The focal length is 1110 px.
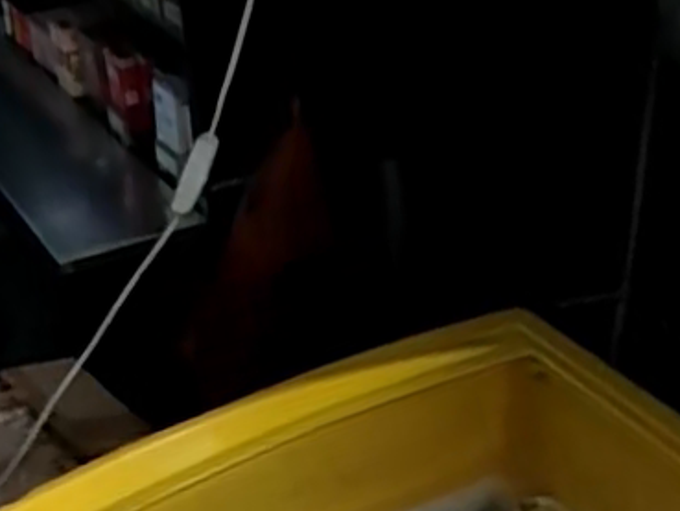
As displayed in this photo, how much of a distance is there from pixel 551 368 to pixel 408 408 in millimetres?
109

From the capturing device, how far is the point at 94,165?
141.3cm

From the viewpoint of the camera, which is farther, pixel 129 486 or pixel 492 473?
pixel 492 473

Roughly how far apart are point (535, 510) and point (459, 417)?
85 mm

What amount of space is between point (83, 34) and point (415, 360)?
75.2cm

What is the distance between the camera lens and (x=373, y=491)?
2.597ft

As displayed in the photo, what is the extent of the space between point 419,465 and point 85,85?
80.1 cm

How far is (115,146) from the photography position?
4.296ft

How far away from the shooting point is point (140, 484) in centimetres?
67.0

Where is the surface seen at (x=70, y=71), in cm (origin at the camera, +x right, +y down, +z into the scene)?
(-34.7, -23.9, 141.8)

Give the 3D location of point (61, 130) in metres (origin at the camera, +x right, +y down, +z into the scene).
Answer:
(-0.350, -0.159, 1.379)

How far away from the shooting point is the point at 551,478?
807 mm

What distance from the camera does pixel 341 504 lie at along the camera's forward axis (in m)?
0.785

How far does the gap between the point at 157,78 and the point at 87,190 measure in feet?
1.295

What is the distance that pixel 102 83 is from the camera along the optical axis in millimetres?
1344

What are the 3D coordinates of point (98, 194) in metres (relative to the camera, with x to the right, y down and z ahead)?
(-0.325, -0.083, 1.476)

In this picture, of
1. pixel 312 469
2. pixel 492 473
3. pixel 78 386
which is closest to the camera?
pixel 312 469

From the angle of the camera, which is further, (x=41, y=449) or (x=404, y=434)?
(x=41, y=449)

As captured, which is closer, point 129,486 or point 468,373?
point 129,486

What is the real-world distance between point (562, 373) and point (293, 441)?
199 millimetres

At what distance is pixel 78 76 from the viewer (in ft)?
4.587

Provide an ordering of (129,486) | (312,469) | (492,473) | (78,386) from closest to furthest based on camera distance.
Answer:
(129,486), (312,469), (492,473), (78,386)

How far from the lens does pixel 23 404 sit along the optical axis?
3.175 ft
